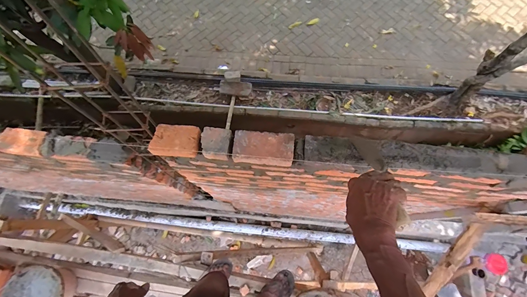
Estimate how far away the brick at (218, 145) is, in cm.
68.9
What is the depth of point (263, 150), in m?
0.67
